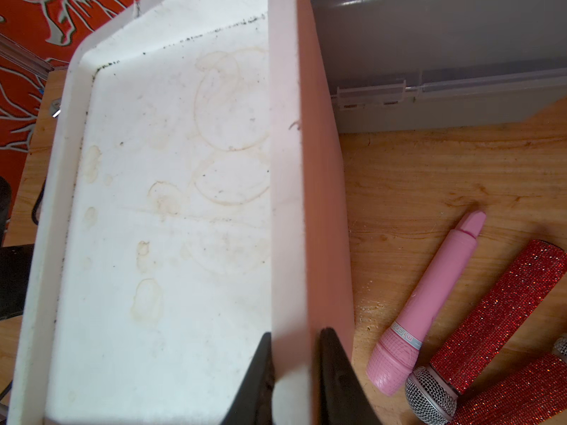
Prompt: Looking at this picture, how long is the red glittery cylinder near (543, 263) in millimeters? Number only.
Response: 182

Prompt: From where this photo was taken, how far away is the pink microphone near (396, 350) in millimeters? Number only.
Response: 279

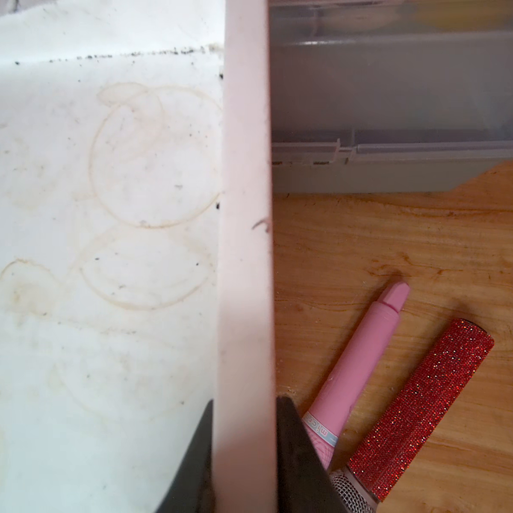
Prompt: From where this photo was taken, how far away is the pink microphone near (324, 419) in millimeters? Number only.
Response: 283

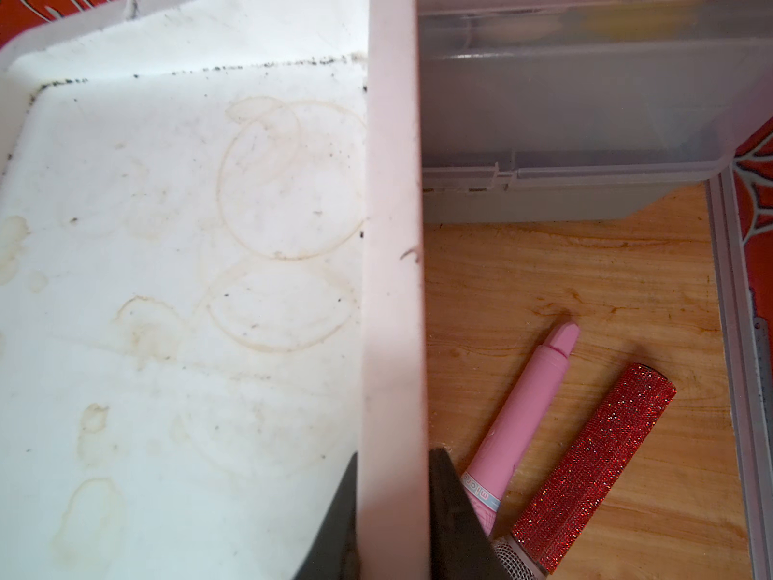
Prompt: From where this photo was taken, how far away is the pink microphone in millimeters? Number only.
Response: 287

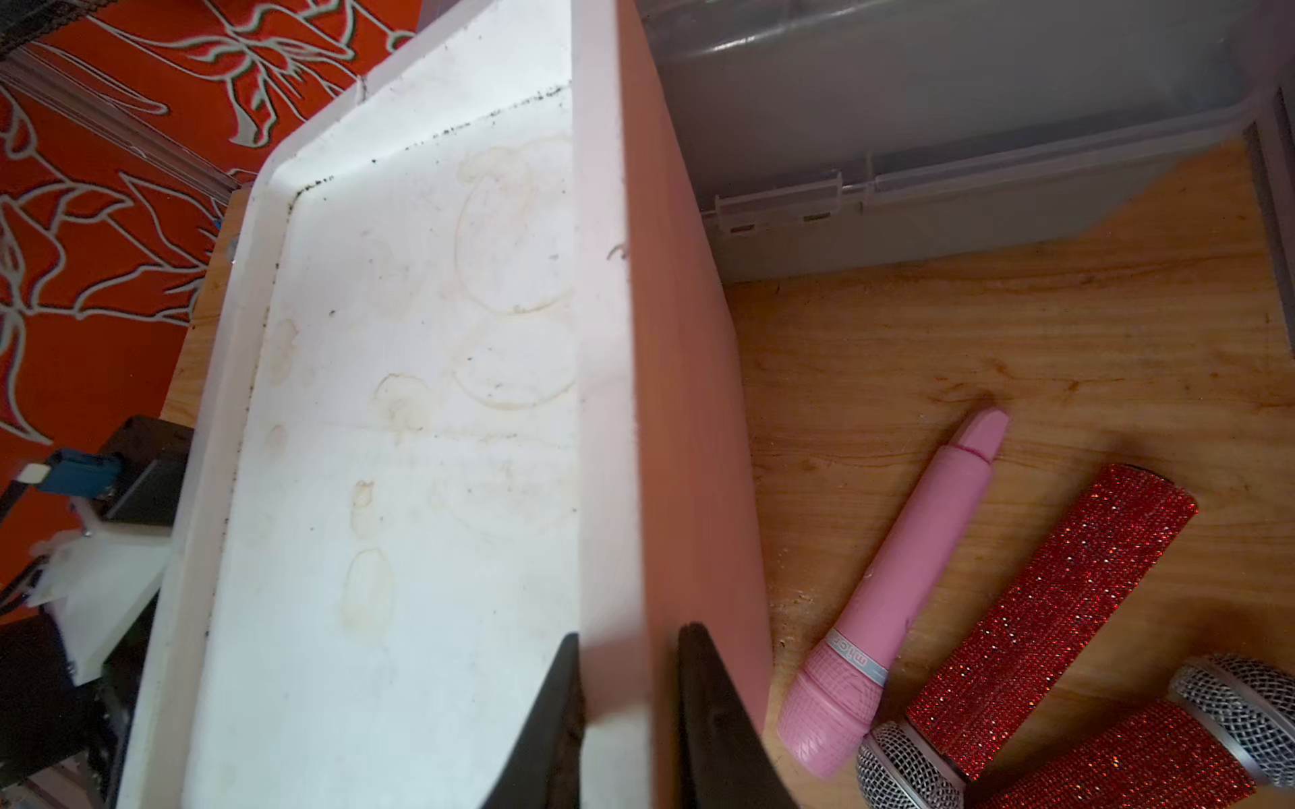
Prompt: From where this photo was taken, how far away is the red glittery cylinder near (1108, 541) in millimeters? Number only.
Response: 245

